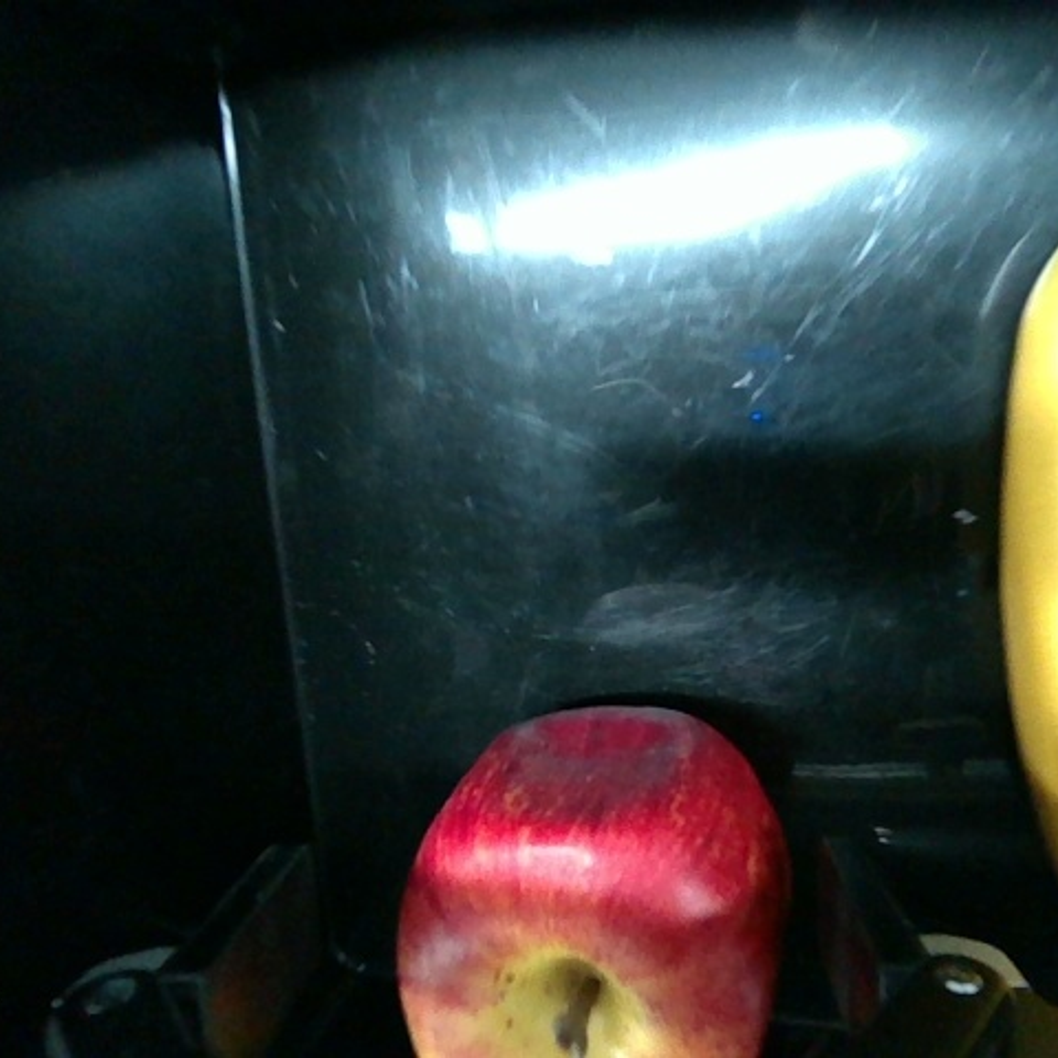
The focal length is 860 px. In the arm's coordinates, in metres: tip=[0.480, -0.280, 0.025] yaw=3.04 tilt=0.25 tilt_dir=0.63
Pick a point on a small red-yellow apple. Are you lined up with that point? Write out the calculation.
Small red-yellow apple: pixel (596, 900)
Where the gripper would land: (572, 861)
Offset right in the picture ~ 0.013 m
Offset up in the picture ~ 0.017 m (as if seen from straight overhead; perspective puts the point's pixel below the landing spot)
Picture right, in the arm's axes = (cos(yaw), sin(yaw)) = (cos(3.04), sin(3.04)) = (-0.995, 0.101)
Picture up, in the arm's axes = (-sin(yaw), cos(yaw)) = (-0.101, -0.995)
Move = offset right * picture right + offset up * picture up = 0.013 * (-0.995, 0.101) + 0.017 * (-0.101, -0.995) = (-0.015, -0.016) m
New position = tip + move = (0.480, -0.280) + (-0.015, -0.016) = (0.465, -0.296) m
Length of the move = sqrt((-0.015)**2 + (-0.016)**2) = 0.022 m
Lined up (within 0.02 m)? 0.022 >= 0.02, so no
